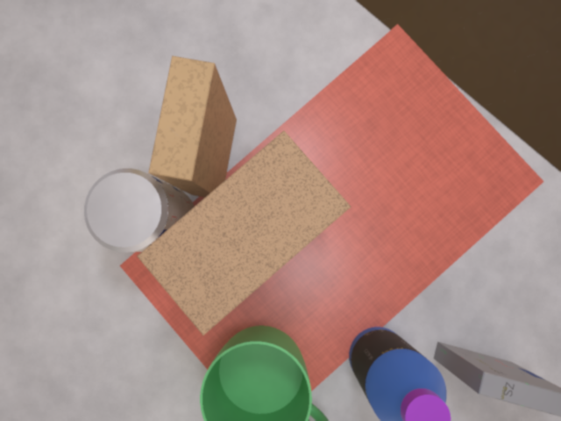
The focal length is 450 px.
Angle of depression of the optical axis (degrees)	86
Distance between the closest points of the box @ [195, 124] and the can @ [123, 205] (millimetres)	3
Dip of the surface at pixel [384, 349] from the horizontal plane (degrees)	90
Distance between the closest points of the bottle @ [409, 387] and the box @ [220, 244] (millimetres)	109
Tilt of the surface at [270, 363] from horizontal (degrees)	0
